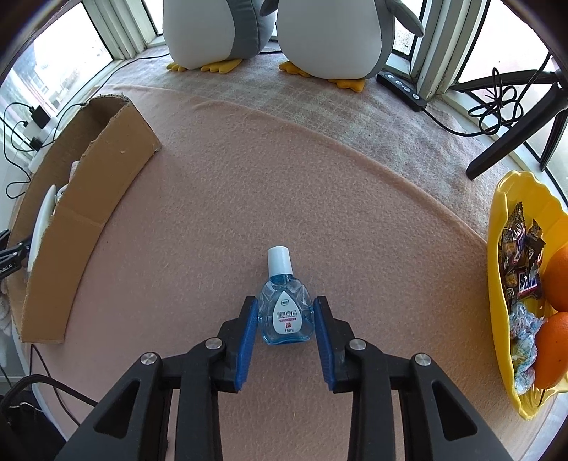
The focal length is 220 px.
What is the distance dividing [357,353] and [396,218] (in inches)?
4.12

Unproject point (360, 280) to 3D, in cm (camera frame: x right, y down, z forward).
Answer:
(4.7, 2.2, 13.1)

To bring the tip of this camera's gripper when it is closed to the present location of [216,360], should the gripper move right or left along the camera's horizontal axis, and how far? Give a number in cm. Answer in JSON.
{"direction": "left", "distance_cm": 2.7}

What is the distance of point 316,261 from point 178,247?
0.098 meters

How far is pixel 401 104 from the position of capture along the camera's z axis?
179 millimetres

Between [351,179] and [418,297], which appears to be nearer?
[418,297]

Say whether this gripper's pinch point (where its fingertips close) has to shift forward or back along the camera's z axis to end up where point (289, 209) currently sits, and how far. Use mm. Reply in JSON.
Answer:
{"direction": "forward", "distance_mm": 18}

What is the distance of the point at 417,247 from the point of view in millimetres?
134

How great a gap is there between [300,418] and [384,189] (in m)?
0.171

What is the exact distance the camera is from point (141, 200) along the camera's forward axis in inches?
6.34

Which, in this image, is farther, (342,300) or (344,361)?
(342,300)

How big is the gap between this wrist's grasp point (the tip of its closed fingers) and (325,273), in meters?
0.031

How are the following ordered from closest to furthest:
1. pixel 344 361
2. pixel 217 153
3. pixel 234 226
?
pixel 344 361 < pixel 234 226 < pixel 217 153

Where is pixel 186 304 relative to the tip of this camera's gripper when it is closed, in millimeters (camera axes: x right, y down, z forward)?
(-68, 3, 5)

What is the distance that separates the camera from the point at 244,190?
0.154 metres

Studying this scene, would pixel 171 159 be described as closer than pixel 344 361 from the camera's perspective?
No

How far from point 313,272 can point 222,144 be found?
0.131 meters

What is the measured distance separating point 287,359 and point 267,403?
0.114ft

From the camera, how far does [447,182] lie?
0.488 feet

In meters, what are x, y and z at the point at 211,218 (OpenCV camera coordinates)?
(-0.053, -0.019, 0.150)

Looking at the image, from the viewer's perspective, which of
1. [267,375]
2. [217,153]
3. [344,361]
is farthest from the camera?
[217,153]

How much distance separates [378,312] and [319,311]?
4.8 centimetres

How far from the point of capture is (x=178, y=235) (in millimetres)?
149

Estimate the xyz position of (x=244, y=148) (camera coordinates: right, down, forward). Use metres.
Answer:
(-0.034, -0.081, 0.166)

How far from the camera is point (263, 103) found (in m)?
0.185

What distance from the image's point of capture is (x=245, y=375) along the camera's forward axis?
74 mm

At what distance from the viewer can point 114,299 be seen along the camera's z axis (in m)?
0.138
